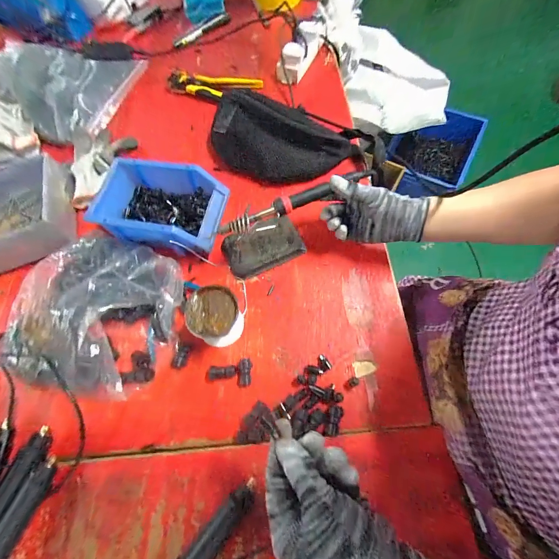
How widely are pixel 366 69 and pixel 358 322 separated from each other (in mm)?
1058

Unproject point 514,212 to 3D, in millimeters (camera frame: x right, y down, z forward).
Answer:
(280, -80, 340)

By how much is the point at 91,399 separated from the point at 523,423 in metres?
0.483

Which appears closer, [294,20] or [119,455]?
[119,455]

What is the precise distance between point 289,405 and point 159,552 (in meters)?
0.207

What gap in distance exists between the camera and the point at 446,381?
333mm

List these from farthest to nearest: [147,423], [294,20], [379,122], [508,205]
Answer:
[379,122] > [294,20] > [147,423] > [508,205]

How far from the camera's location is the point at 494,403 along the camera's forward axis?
0.936 ft

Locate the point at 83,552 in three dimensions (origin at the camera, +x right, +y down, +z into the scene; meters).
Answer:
(-0.226, 0.313, 0.328)

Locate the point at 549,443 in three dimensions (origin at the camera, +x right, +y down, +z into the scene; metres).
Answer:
(0.223, 0.136, 0.236)

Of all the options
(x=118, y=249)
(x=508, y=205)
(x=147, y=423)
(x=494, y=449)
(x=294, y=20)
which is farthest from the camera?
(x=294, y=20)

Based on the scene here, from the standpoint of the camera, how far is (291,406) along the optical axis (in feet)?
1.215

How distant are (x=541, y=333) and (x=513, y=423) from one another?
9.1cm

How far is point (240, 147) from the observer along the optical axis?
503mm

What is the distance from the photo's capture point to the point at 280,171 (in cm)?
50.8

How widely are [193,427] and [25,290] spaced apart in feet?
0.977

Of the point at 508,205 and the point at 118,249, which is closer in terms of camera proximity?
the point at 508,205

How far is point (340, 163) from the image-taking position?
0.518 meters

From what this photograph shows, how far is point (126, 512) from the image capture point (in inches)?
13.32

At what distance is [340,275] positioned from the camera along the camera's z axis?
0.442 m

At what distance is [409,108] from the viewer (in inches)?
46.55

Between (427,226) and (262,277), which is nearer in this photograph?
(427,226)

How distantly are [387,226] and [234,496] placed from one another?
0.376 metres
